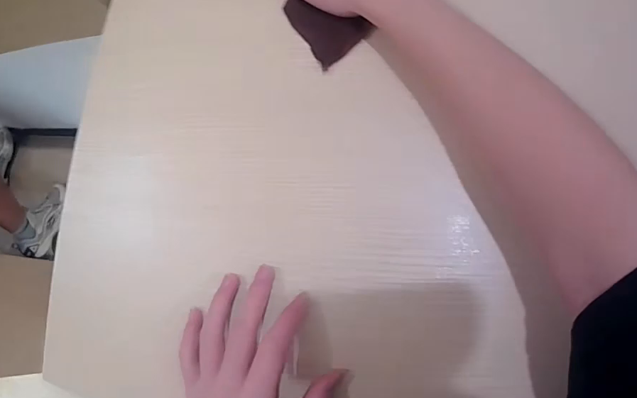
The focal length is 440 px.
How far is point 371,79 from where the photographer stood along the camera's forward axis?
311 millimetres

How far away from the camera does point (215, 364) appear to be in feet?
0.89

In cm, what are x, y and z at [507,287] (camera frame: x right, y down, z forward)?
(12.7, 6.2, 27.0)

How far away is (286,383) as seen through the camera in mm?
285

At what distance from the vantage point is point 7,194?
103.5 cm

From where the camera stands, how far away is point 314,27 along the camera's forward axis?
321mm

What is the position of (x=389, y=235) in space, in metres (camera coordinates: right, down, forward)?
(0.048, 0.025, 0.295)

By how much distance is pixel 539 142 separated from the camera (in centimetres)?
19.0

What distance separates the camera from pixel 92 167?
340 mm

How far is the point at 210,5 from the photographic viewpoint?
34.5 centimetres

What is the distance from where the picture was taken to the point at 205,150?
326mm
